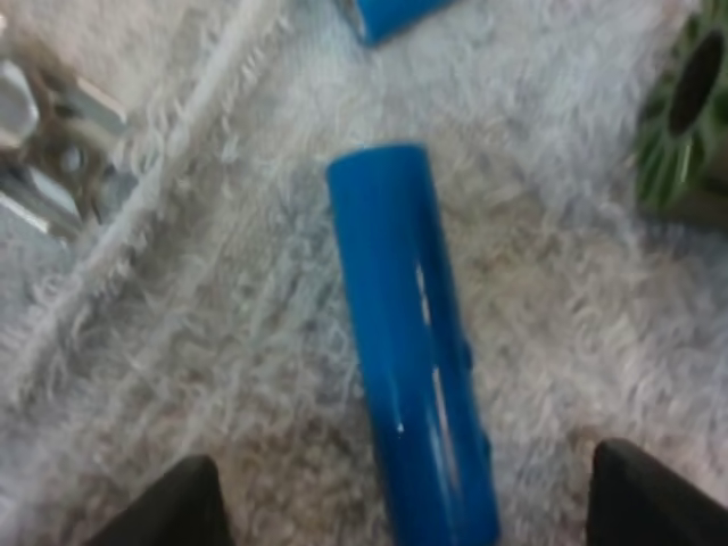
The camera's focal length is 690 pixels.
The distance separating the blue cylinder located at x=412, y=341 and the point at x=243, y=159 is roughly 5 centimeters.
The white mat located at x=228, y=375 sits 12 centimeters from the camera.
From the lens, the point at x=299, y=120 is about 13 centimeters away.
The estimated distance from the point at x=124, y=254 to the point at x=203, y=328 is 2 centimeters.
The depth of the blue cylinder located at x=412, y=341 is 11 centimeters.
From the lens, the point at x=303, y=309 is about 12 centimeters away.
